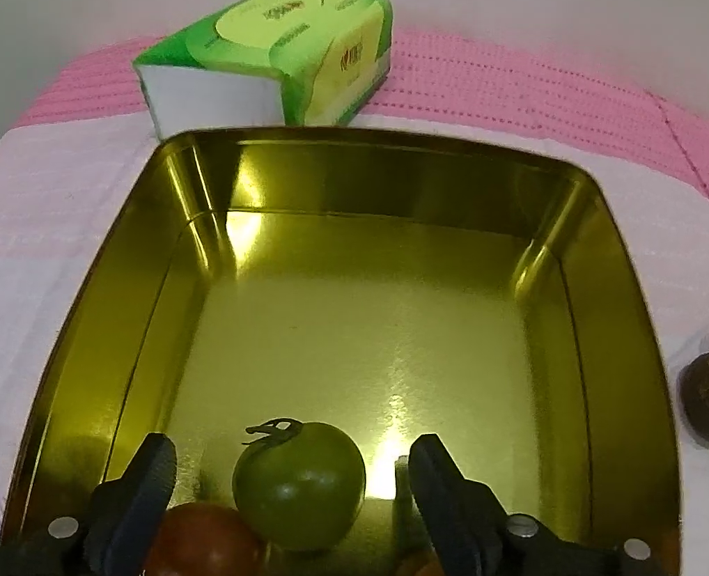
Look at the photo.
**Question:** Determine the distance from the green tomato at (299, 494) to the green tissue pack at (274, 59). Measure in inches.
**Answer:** Somewhere around 6.6 in.

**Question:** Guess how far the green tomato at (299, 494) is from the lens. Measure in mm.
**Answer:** The depth is 98 mm.

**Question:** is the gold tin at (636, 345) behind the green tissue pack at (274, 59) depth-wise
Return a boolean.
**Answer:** false

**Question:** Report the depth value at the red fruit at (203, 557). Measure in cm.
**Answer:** About 8.9 cm.

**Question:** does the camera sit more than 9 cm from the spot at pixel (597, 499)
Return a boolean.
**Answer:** true

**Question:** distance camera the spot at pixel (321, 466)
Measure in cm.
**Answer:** Looks like 10.2 cm.

